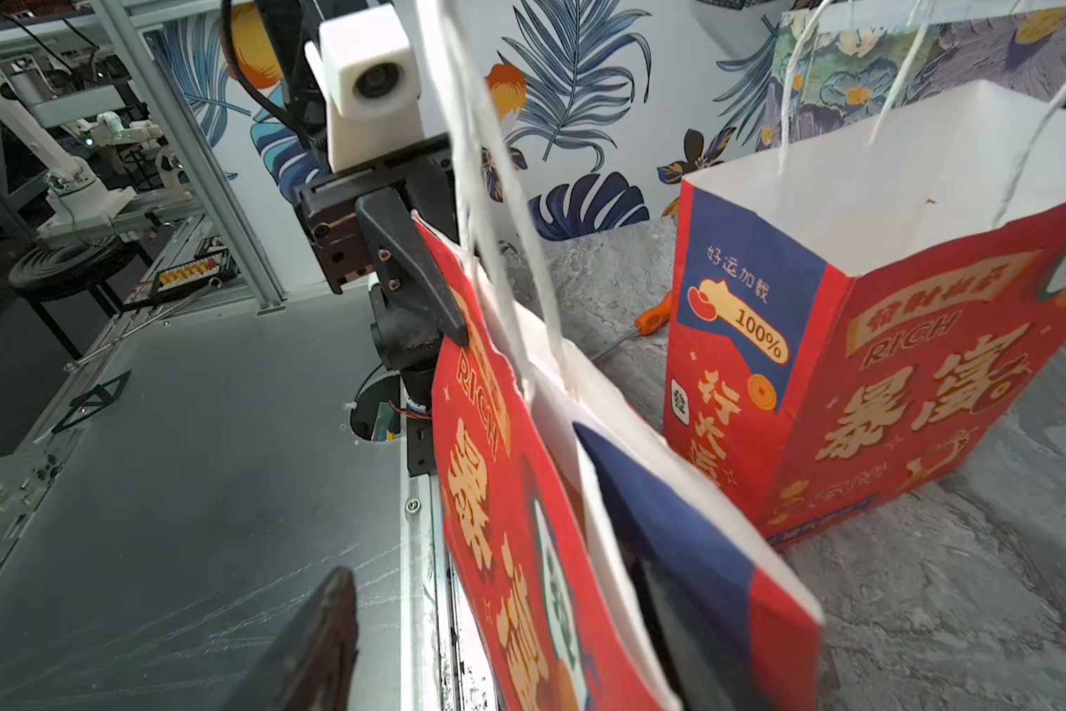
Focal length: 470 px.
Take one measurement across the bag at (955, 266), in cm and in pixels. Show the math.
Physical size ≈ 20.8 cm
Edge pixels: (888, 112), (1013, 399)
Apparent size = √((1013 - 888)² + (399 - 112)²) = 313 px
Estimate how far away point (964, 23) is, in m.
0.404
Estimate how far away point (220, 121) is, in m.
0.638
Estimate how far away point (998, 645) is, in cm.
31.2
